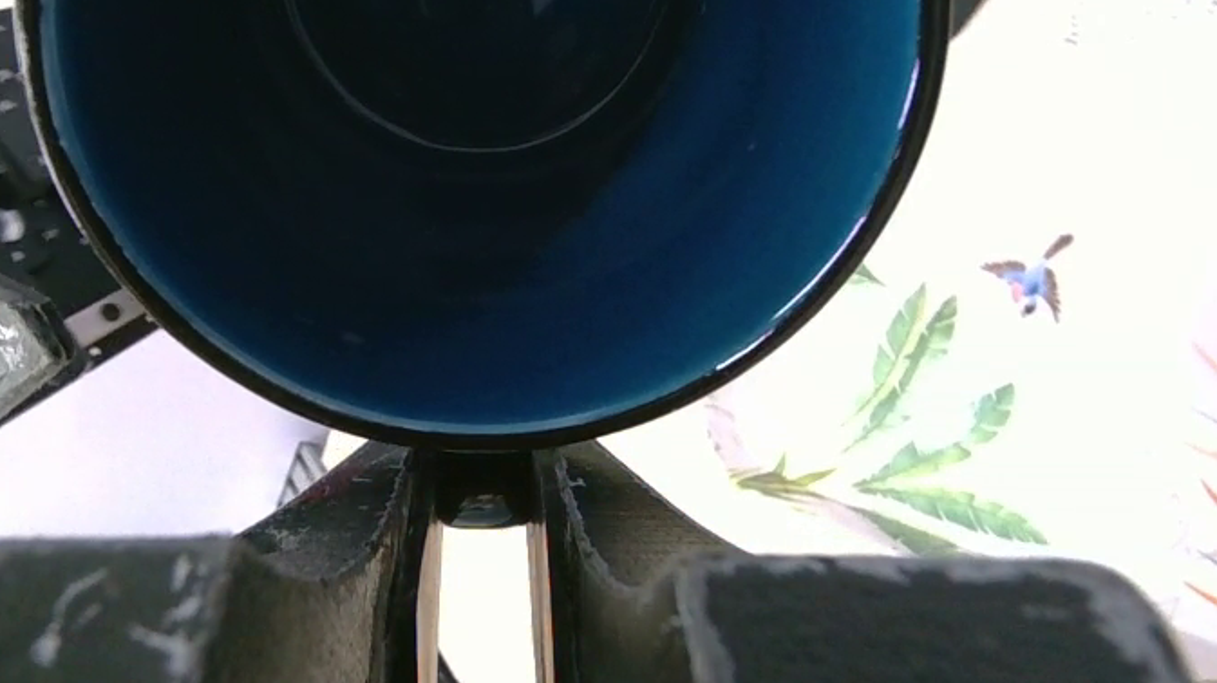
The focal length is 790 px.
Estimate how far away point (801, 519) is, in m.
0.329
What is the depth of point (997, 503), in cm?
27.0
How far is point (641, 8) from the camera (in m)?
0.142
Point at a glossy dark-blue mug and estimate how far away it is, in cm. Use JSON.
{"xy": [487, 94], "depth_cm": 15.3}
